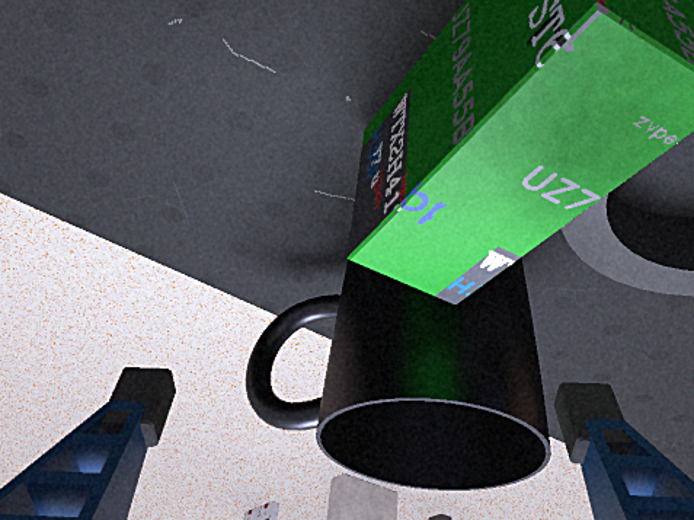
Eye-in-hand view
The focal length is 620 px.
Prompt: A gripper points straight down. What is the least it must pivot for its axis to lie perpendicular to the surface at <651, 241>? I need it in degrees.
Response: 90

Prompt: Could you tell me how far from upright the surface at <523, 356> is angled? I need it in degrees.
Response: 2

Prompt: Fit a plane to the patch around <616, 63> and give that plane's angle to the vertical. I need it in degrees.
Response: 90

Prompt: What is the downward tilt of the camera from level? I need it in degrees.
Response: 37

